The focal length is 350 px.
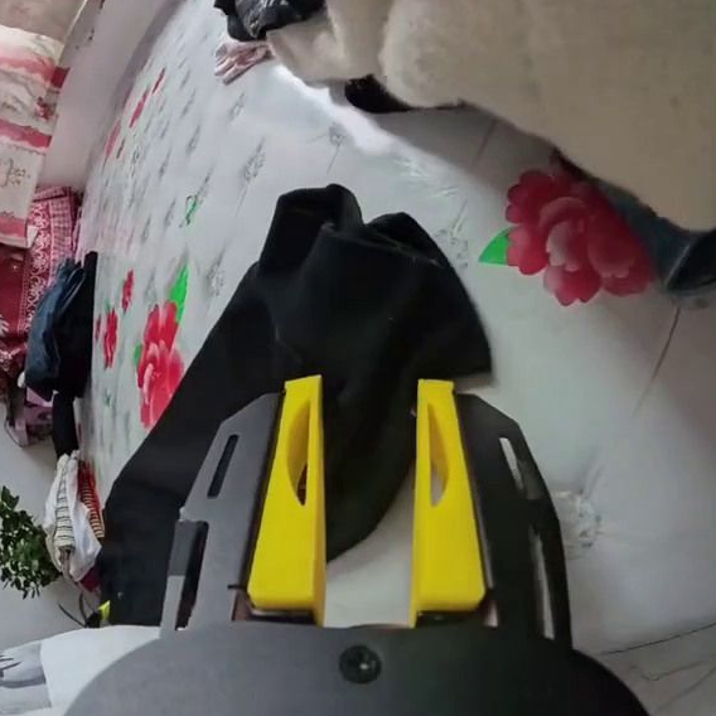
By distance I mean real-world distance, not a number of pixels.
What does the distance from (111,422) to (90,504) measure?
1.528 ft

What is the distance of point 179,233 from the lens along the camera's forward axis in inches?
18.41

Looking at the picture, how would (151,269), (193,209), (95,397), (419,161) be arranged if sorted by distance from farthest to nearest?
(95,397) > (151,269) > (193,209) > (419,161)

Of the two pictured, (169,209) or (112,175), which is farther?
(112,175)

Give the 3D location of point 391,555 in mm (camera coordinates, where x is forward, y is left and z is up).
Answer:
(201, -22, -123)

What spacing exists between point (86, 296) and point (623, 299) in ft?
4.224

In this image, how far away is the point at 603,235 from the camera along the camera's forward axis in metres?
0.150

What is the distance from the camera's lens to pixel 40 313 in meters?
0.805

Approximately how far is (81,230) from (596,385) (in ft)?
7.082

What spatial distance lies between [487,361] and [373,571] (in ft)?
0.502

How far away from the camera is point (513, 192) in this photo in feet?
0.591

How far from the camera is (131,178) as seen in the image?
2.555 ft

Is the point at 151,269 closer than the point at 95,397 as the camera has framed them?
Yes

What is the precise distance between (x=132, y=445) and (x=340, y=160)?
60.3 centimetres

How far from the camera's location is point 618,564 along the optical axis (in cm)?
12.8

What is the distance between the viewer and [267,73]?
362mm

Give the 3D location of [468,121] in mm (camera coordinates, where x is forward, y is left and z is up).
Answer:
(198, -72, 154)

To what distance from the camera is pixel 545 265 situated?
6.65 inches

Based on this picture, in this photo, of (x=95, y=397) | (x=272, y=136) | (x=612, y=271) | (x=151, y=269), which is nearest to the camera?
(x=612, y=271)

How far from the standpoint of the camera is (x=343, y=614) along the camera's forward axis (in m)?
0.217

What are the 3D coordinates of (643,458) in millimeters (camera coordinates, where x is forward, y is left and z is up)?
(130, -134, -43)

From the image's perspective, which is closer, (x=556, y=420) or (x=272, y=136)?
(x=556, y=420)

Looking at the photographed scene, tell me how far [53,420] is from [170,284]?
4.480 ft
